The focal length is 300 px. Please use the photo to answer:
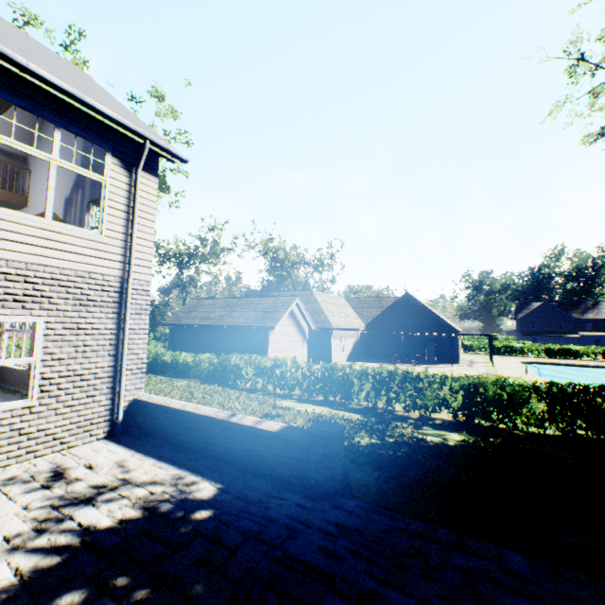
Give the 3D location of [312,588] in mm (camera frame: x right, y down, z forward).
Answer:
(96, 2762, 2922)

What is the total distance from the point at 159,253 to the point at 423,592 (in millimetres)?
41479

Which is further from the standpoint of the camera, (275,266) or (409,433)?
(275,266)

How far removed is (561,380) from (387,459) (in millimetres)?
42016

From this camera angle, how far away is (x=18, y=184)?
12.1 m

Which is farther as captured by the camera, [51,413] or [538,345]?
[538,345]

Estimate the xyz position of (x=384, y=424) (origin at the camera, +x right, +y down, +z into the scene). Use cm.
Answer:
(287, 430, 1063)

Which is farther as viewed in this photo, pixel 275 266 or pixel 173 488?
pixel 275 266

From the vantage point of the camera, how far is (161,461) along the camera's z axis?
18.0 ft

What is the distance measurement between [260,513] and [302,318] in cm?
1991

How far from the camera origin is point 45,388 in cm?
563

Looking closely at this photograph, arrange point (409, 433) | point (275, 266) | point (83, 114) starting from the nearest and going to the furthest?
point (83, 114) → point (409, 433) → point (275, 266)

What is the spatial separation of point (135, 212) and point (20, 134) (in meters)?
8.67

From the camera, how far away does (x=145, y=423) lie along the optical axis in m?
6.79

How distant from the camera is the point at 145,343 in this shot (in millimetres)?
7324

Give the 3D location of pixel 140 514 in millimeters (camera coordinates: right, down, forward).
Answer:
(-2128, 2786, 3971)

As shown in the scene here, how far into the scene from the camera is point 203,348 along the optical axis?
23.0m

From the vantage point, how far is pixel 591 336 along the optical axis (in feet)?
210

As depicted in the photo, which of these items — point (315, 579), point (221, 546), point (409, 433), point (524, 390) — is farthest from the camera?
point (524, 390)

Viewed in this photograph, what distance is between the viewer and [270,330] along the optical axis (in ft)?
66.3

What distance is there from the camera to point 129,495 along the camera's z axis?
4395 mm

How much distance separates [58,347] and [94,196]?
17.3 ft

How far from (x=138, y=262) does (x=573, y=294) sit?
99.3 meters
